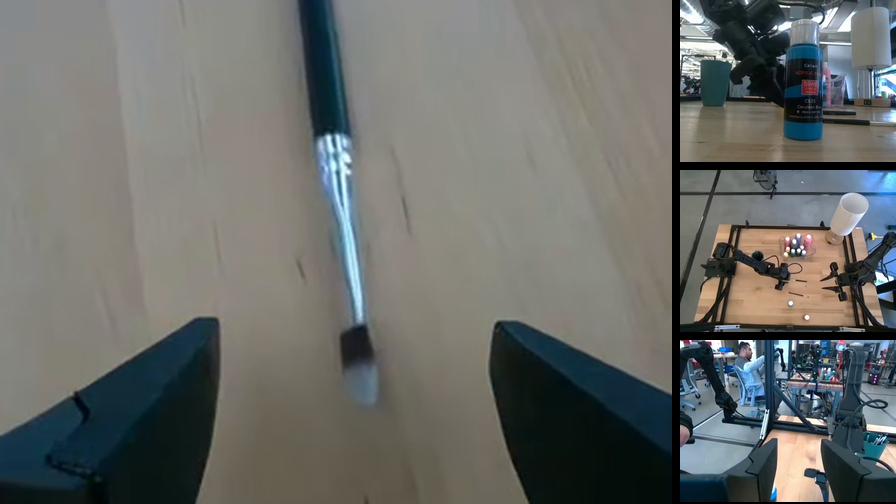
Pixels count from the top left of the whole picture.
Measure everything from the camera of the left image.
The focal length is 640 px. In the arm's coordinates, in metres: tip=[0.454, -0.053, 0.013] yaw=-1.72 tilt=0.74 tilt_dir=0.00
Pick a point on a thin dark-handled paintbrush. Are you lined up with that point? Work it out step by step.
Thin dark-handled paintbrush: pixel (323, 52)
Spot straight below the gripper: (358, 362)
Offset right in the picture ≈ -0.004 m
Offset up in the picture ≈ 0.068 m
Picture right, in the arm's axes = (cos(yaw), sin(yaw)) = (cos(-1.72), sin(-1.72)) = (-0.149, -0.989)
Picture up, in the arm's axes = (-sin(yaw), cos(yaw)) = (0.989, -0.149)
Move = offset right * picture right + offset up * picture up = -0.004 * (-0.149, -0.989) + 0.068 * (0.989, -0.149) = (0.068, -0.006) m
Target = tip + move = (0.454, -0.053) + (0.068, -0.006) = (0.522, -0.059) m
Length of the move = sqrt(0.068^2 + (-0.006)^2) = 0.068 m
Lined up (within 0.02 m)? 0.068 >= 0.02, so no
